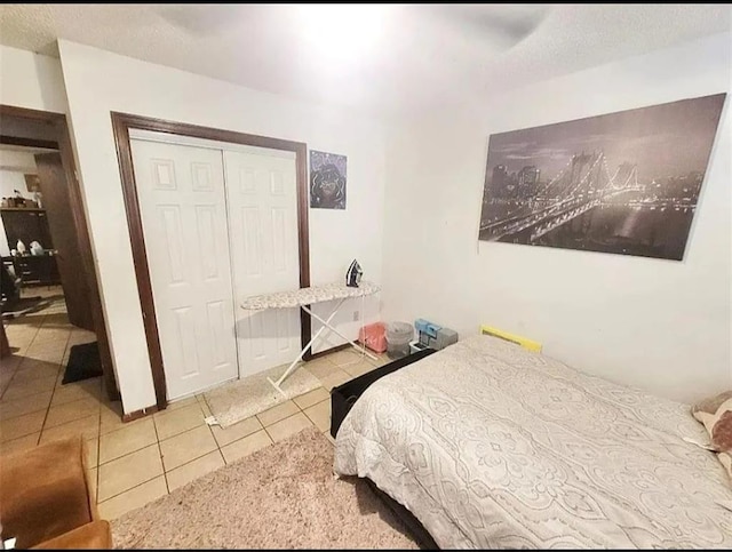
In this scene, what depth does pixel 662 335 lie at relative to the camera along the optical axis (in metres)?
1.59

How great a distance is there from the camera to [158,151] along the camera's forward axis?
1.90 metres

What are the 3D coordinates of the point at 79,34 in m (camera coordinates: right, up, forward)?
(-1.41, 1.19, 1.44)

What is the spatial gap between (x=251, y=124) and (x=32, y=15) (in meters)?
1.08

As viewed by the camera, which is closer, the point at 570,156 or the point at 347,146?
the point at 570,156

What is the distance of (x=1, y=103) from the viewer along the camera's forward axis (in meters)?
1.54

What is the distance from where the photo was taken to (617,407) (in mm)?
1454

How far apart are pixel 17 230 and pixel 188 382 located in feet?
17.0

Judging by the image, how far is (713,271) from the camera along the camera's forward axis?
144cm

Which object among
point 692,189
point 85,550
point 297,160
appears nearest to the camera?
point 85,550

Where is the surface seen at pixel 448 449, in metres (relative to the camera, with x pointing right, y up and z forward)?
(0.33, -0.69, 1.16)

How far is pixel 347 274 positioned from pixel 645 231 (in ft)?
7.07

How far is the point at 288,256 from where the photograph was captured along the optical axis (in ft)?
8.45

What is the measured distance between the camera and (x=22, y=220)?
4762 mm

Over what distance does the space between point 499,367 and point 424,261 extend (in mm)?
1227

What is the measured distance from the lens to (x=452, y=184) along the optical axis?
2441mm

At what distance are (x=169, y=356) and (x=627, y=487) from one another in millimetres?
2626

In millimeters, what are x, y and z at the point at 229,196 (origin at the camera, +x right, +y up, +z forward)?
(-1031, 604, 2199)

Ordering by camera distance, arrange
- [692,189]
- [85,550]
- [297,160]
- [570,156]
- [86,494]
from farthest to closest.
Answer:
[297,160] > [570,156] > [692,189] > [86,494] > [85,550]

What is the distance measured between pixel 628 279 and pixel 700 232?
360 millimetres

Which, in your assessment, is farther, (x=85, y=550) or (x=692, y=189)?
(x=692, y=189)

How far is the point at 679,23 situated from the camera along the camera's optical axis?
1.25 metres
